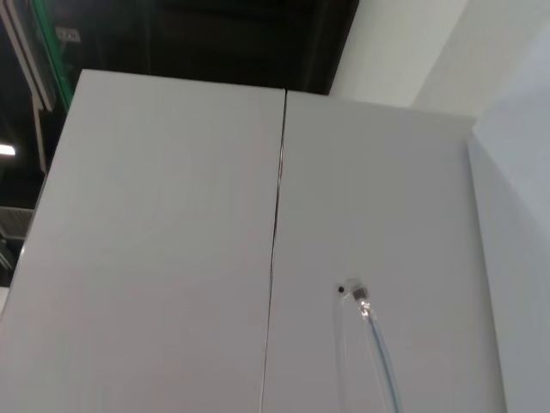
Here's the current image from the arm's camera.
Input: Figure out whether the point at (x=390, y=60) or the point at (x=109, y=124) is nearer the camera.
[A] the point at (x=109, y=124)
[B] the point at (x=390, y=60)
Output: [A] the point at (x=109, y=124)
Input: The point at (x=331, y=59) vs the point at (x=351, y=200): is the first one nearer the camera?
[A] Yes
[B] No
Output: [B] No
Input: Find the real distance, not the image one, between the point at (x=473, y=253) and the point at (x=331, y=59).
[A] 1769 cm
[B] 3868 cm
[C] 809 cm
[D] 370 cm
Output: [D] 370 cm
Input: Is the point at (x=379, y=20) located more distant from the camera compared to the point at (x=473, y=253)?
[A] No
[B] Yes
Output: [B] Yes
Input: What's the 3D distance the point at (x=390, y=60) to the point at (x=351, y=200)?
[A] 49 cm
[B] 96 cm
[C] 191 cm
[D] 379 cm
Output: [C] 191 cm
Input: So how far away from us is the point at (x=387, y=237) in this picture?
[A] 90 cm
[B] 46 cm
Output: [A] 90 cm
